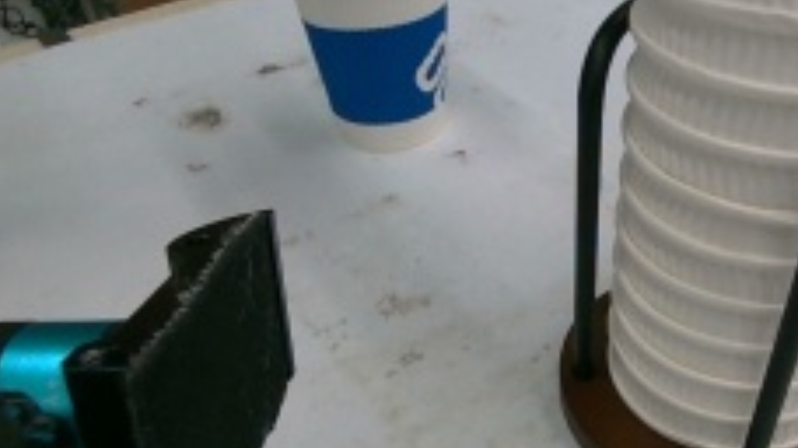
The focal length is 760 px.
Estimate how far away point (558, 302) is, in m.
0.304
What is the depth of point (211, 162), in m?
0.398
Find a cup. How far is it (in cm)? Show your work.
Pixel: (393, 54)
Edge pixels: (309, 38), (446, 38)
Size in pixels = 446 − 309 = 137 px
Actual size ≈ 6.5 cm
Depth = focal length × actual size / size in pixels = 760 × 6.5 / 137 = 36.1 cm
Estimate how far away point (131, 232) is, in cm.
35.3
